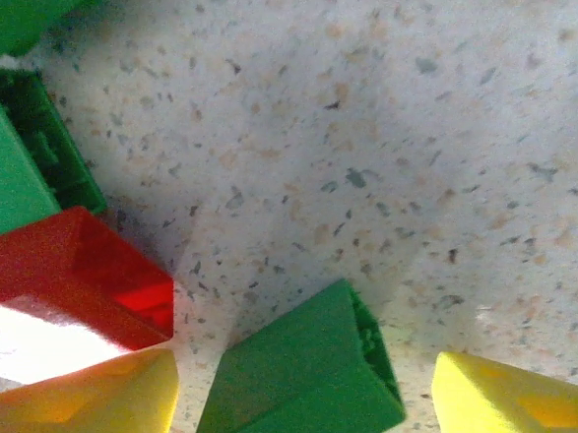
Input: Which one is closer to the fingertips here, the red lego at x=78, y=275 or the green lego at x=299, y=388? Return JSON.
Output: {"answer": "green lego"}
